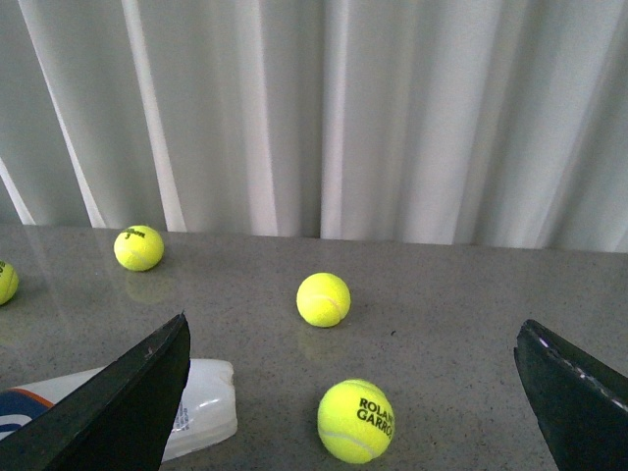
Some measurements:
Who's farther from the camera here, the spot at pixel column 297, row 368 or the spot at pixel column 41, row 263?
the spot at pixel column 41, row 263

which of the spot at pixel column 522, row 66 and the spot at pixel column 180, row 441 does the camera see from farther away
the spot at pixel column 522, row 66

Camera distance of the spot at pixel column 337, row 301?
46.5 cm

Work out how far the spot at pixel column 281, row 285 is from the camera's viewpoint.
57.1 cm

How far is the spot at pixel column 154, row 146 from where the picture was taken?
60.9 cm

